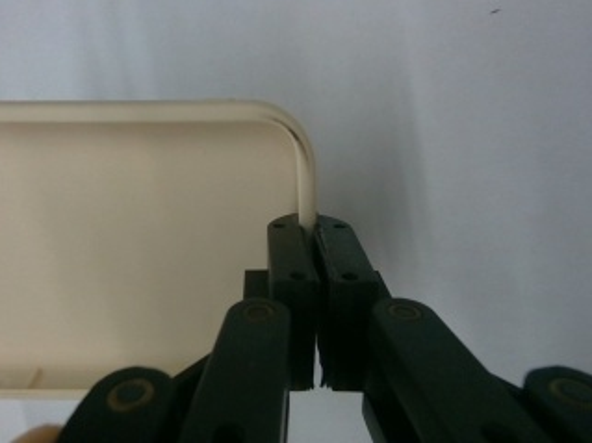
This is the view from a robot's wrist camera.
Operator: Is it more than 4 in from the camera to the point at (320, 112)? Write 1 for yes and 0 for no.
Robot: 1
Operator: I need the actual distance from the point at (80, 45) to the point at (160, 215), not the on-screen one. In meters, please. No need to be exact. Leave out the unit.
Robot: 0.12
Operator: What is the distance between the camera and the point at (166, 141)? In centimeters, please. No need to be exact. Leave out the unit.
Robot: 12
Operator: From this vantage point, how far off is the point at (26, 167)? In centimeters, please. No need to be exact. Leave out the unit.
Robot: 13
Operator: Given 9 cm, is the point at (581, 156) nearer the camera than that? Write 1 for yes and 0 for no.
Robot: 0
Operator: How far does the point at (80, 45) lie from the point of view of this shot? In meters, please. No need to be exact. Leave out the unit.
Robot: 0.19
